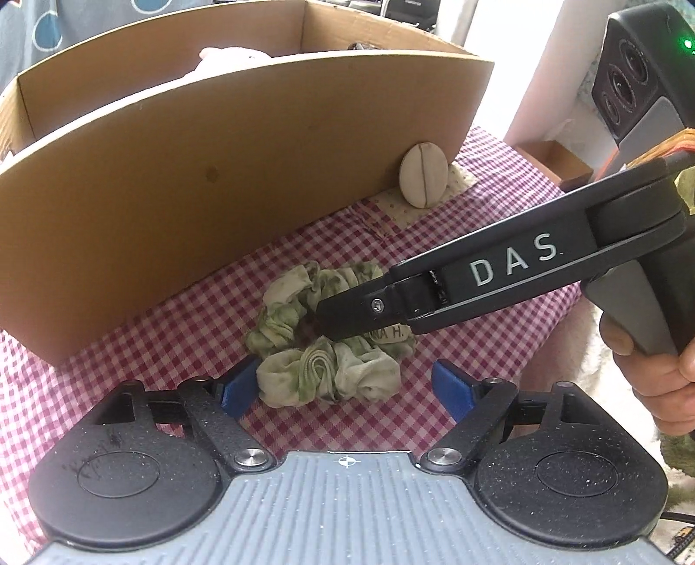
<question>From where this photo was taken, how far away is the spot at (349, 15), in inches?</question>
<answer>11</answer>
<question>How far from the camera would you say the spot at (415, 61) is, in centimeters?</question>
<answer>15</answer>
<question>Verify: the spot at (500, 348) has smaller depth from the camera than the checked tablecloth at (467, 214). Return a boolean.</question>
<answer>True</answer>
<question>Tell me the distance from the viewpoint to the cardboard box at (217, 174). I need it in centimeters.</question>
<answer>13</answer>
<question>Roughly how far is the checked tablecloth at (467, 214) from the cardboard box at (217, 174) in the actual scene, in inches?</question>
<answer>8</answer>
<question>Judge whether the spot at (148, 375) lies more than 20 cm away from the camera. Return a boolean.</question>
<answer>False</answer>
